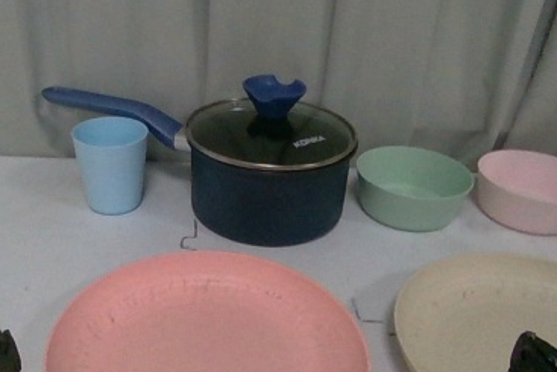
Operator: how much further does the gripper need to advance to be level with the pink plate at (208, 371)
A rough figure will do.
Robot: Roughly 0.24 m.
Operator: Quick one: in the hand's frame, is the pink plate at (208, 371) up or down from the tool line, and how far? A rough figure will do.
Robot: Down 0.25 m.
